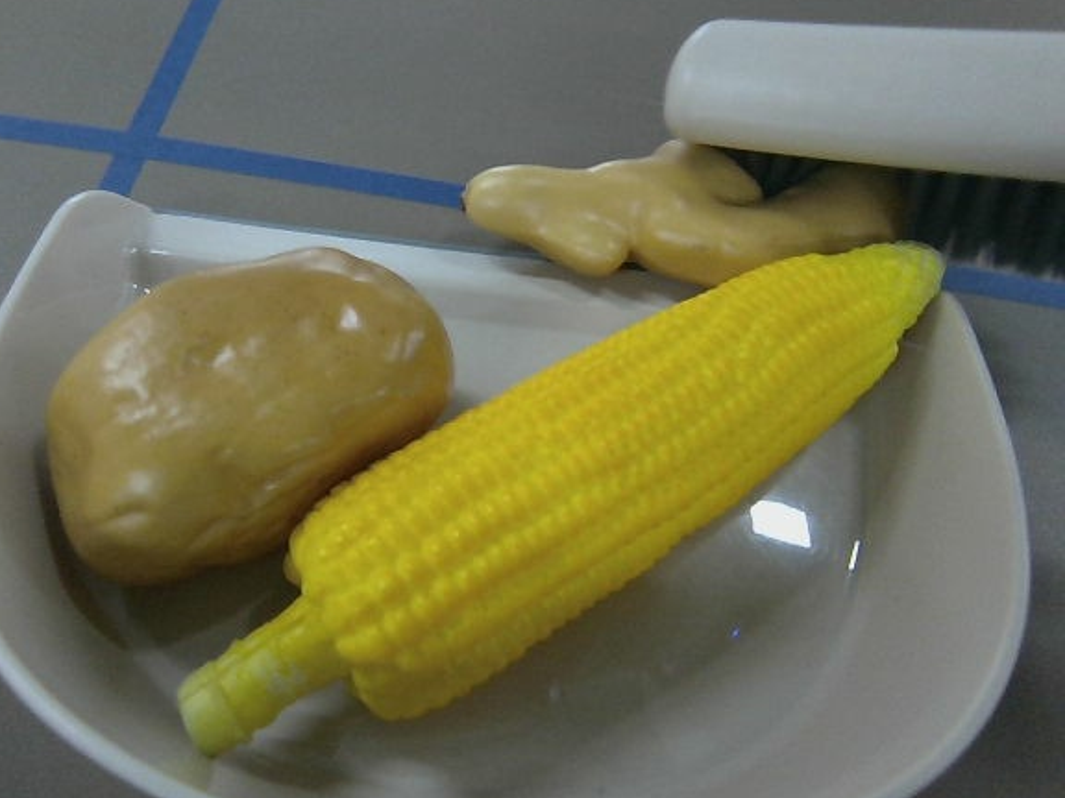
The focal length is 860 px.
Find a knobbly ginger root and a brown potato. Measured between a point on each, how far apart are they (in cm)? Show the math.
Knobbly ginger root: at (681, 211), depth ≈ 23.2 cm
Brown potato: at (248, 383), depth ≈ 17.4 cm
Gap across the image ≈ 11.2 cm
Depth gap = 23.2 - 17.4 = 5.8 cm
Total distance = sqrt(gap across the image^2 + depth gap^2) = sqrt(11.2^2 + 5.8^2) = 12.6 cm
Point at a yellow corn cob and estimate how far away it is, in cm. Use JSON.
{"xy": [524, 510], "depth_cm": 16.7}
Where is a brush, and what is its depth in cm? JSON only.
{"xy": [951, 106], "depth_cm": 18.8}
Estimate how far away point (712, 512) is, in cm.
18.7
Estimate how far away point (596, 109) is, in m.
0.291
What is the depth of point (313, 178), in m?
0.271
